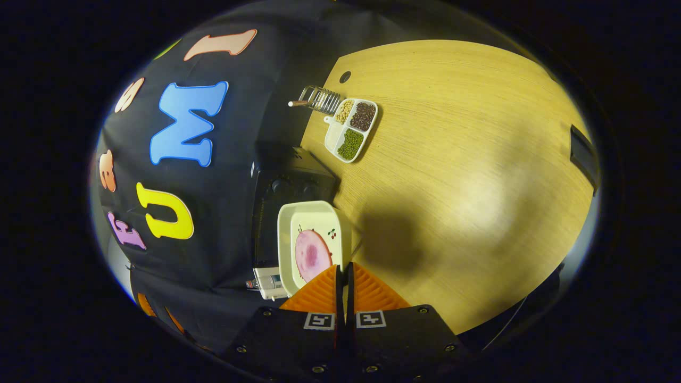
Let me know the depth of point x=394, y=114. -> 264mm.
Let me know the depth of point x=271, y=91. -> 431mm.
Let me know the depth of point x=364, y=202. -> 327mm.
Let me know the depth of point x=247, y=168. -> 557mm.
